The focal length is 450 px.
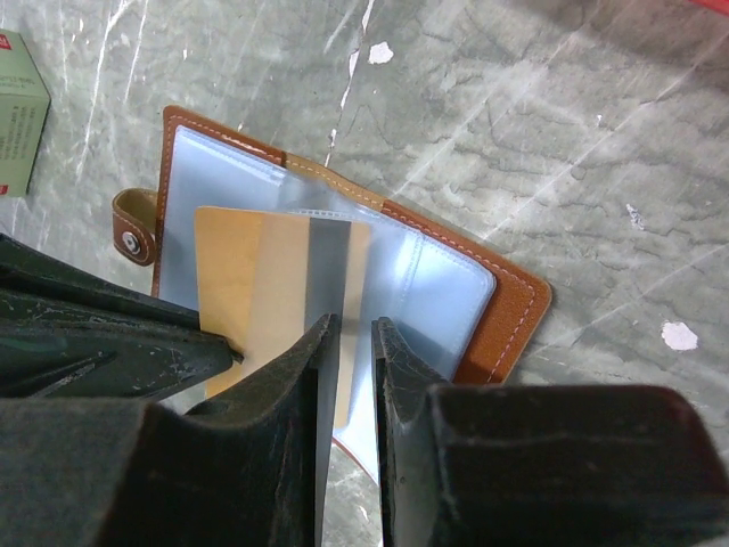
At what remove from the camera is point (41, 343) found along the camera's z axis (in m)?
0.124

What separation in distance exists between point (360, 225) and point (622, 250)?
73 mm

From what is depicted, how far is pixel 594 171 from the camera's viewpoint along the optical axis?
10.8 centimetres

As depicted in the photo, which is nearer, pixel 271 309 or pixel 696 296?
pixel 696 296

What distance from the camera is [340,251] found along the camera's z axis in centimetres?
14.3

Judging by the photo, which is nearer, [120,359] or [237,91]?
[120,359]

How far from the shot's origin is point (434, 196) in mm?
136

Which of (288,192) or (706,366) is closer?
(706,366)

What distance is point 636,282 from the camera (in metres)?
0.108

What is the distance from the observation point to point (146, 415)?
0.108 feet

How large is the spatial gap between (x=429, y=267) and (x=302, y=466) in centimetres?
7.7

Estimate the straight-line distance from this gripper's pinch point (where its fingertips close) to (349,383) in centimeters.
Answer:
3.0

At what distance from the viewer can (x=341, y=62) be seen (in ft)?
0.477

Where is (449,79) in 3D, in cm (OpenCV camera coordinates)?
(2.1, -5.4, 12.5)

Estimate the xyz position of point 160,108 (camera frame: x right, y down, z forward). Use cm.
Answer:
(-10.3, -7.8, 21.4)

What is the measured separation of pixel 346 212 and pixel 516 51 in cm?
6.8

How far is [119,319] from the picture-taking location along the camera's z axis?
137mm

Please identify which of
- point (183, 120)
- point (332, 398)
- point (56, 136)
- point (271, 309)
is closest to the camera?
point (332, 398)

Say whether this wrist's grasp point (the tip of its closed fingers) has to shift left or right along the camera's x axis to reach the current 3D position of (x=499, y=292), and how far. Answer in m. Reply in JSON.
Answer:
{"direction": "right", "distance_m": 0.039}

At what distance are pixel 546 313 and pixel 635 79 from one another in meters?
0.061

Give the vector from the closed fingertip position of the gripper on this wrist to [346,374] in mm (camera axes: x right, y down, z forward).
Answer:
(-7, 21, 15)

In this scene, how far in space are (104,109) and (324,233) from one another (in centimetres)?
19.0

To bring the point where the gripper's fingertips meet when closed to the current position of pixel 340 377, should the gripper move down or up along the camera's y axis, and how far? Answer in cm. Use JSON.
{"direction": "down", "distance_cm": 2.3}

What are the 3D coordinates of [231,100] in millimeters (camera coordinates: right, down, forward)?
(-58, -69, 182)

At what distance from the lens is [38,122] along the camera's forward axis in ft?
0.978

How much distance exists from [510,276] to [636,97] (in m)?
0.052

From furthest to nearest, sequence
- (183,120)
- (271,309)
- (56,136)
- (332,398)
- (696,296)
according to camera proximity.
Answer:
(56,136)
(183,120)
(271,309)
(332,398)
(696,296)
